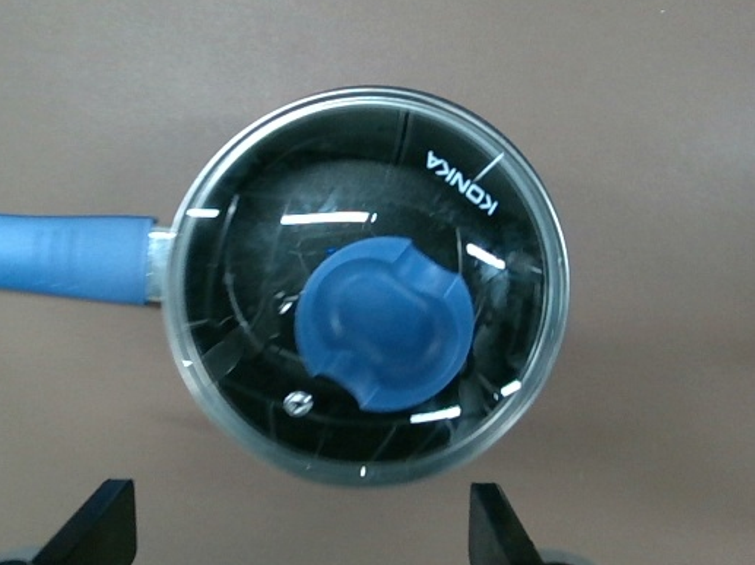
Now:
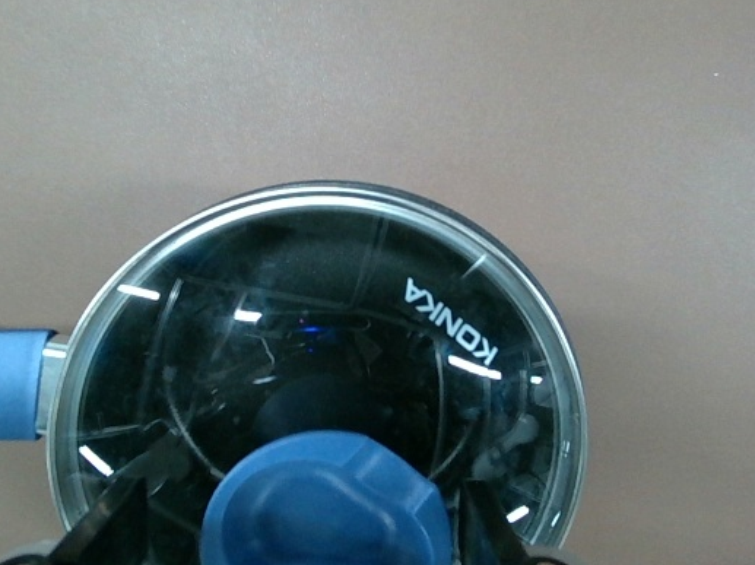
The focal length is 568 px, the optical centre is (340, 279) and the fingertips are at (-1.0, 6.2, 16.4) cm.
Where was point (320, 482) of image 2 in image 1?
[378, 279]
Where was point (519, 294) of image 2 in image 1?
[516, 172]
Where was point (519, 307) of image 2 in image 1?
[516, 183]
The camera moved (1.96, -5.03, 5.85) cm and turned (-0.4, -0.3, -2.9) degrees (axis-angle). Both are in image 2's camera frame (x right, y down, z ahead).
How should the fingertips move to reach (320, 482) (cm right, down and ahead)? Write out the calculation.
Same point in image 1: (378, 279)
Lens distortion: small
Without the rotation = (378, 279) rotated by (0.4, 0.3, 2.9) degrees = (381, 277)
Disparity in y = 277 − 482 = -205 px
Pixels from centre = 277 − 279 = -2 px
Depth = (focal length × move down − pixels from centre × move ahead) / disparity = (568 × (-5.03) − (-2) × 5.85) / (-205) = (-2857.04 − (-11.7)) / (-205) = -2845.34 / (-205) = 13.9 cm
Right of the camera = (x − centre x) × depth / focal length = (320 − 340) × 13.9 / 568 = -0.5 cm
Down from the camera = (y − centre y) × depth / focal length = (482 − 279) × 13.9 / 568 = 5.0 cm
Offset = (right, down, depth) − fingertips = (-0.5, 5.0, 13.9) − (-1.0, 6.2, 16.4) = (0.5, -1.2, -2.5) cm
Between the fingers? maybe
